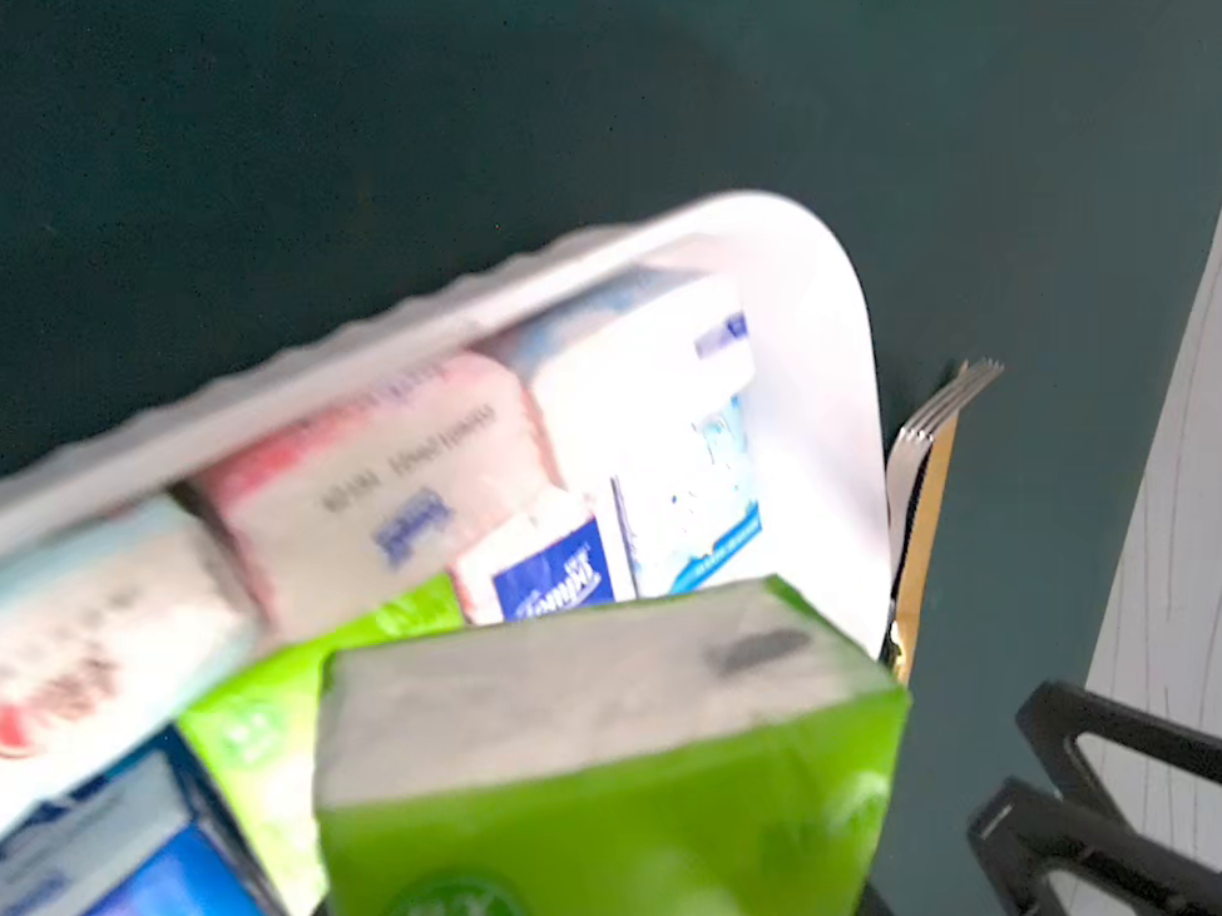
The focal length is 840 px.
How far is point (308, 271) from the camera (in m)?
0.193
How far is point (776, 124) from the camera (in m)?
0.266
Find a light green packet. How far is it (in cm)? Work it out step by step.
Pixel: (584, 818)
Endpoints: (327, 897), (860, 897)
Apparent size = 860 - 327 = 533 px
Actual size ~ 4.4 cm
Distance = focal length * actual size / apparent size = 840 * 4.4 / 533 = 6.9 cm
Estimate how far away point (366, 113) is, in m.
0.193
